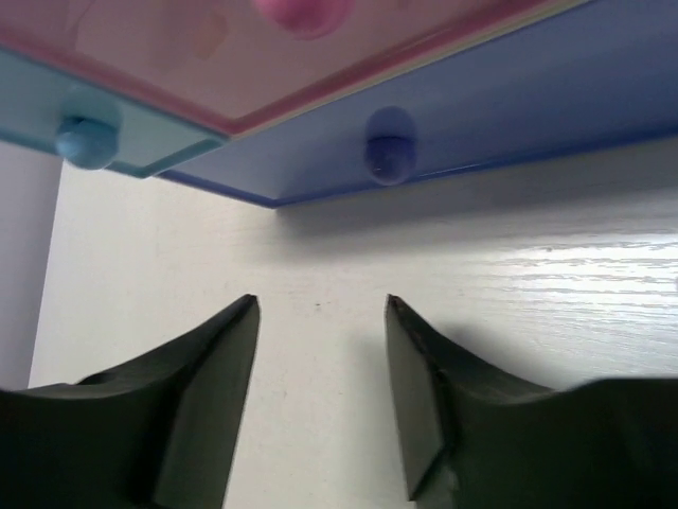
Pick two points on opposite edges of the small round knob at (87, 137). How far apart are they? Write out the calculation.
Real size: about 1.7 cm
Edge pixels: (82, 168), (91, 120)
Size in the image = sqrt((91 - 82)^2 + (168 - 120)^2) = 49 px
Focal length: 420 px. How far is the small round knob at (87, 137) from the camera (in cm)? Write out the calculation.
Depth = focal length * real size / size in the image = 420 * 1.7 / 49 = 14.6 cm
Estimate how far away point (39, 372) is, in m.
0.559
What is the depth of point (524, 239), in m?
0.152
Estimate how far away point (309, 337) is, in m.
0.221
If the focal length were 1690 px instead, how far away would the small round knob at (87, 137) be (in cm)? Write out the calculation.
Depth = focal length * real size / size in the image = 1690 * 1.7 / 49 = 58.6 cm
